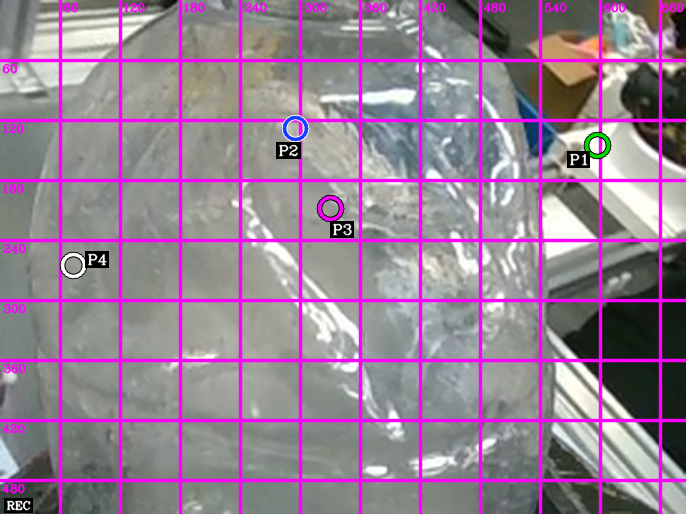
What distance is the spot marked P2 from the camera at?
About 0.088 m.
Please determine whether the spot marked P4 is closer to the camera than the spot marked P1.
yes
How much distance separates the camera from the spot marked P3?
0.087 m from the camera.
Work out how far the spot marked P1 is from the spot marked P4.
Straight line: 0.943 m.
